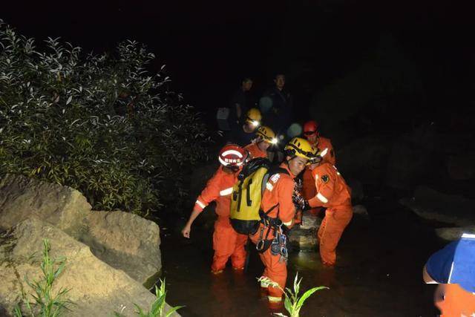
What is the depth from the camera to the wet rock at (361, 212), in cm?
886.7
